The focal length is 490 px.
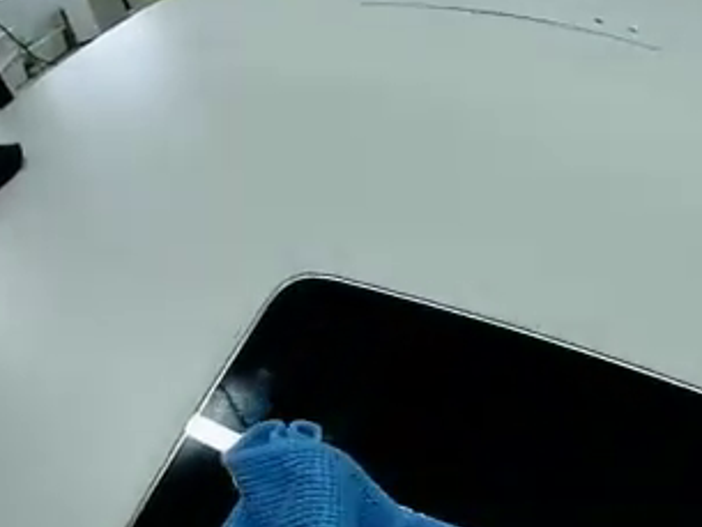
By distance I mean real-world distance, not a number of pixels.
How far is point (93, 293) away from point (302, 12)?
41.3 centimetres

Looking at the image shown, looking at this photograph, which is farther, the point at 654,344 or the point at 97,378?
the point at 97,378

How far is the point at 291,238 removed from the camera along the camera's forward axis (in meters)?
0.225

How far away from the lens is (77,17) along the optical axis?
3.451m

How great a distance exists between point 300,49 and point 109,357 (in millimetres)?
322

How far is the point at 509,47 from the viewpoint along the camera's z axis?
362 mm

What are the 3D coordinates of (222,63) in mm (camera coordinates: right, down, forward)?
(-113, -191, 415)

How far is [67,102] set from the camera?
46.5 cm

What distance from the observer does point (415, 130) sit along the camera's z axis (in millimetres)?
277

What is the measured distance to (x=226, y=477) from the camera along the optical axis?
144 millimetres

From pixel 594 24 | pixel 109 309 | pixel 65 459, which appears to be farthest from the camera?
pixel 594 24

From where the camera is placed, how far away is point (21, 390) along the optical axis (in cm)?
18.8

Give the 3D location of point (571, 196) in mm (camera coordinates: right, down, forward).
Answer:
(109, -37, 223)

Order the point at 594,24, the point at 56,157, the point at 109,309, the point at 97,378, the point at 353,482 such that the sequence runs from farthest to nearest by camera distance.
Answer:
1. the point at 594,24
2. the point at 56,157
3. the point at 109,309
4. the point at 97,378
5. the point at 353,482

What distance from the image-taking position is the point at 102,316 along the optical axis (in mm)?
211

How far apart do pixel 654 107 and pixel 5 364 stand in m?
0.436

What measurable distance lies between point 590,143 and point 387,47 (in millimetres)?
196

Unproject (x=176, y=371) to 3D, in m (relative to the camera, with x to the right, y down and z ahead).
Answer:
(-0.070, 0.042, 0.181)

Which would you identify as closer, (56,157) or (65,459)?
(65,459)

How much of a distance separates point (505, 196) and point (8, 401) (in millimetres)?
260

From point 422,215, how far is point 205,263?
0.103 meters

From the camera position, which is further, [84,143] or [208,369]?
[84,143]

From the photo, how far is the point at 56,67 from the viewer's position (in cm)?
63.5
